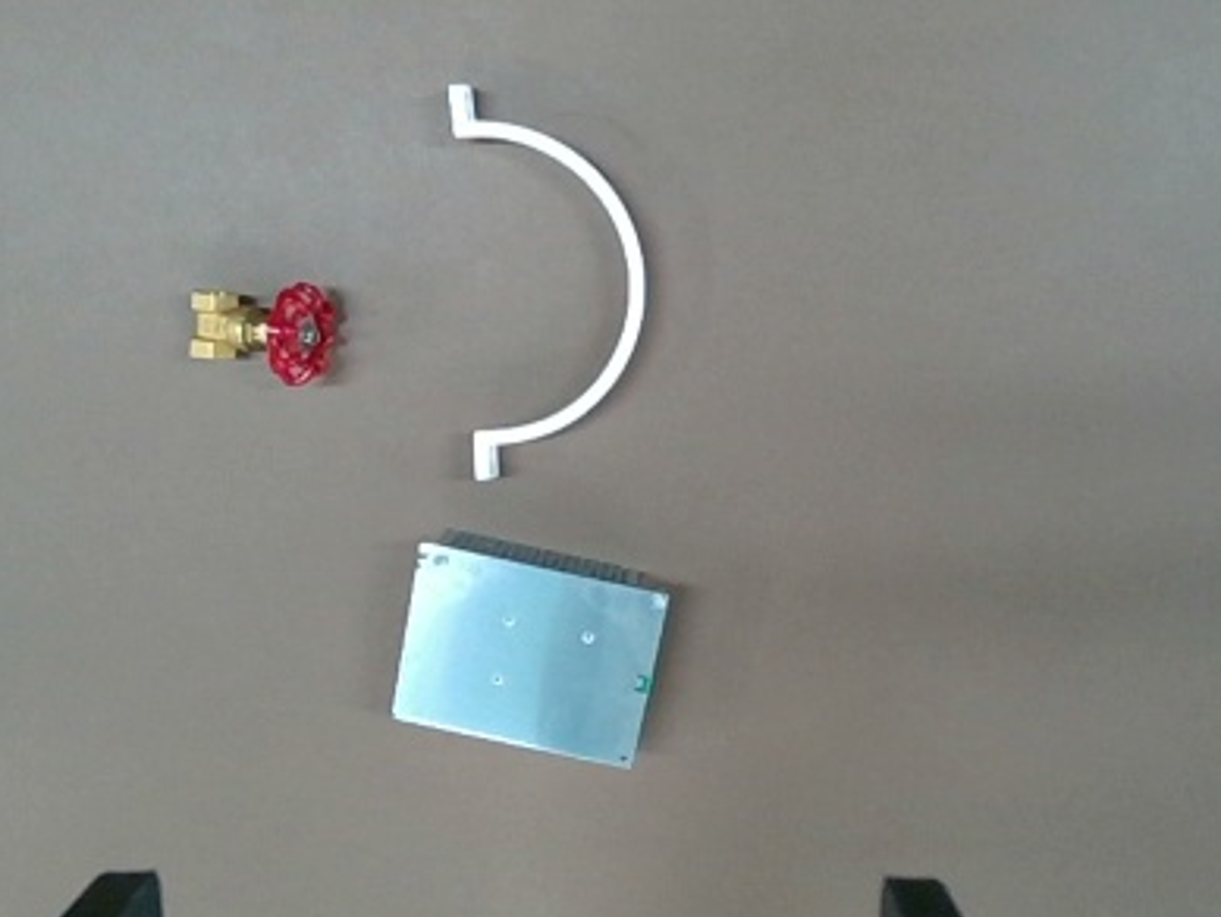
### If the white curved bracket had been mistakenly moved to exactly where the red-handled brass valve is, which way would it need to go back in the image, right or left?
right

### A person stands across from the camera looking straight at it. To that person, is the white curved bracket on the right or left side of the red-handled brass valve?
left

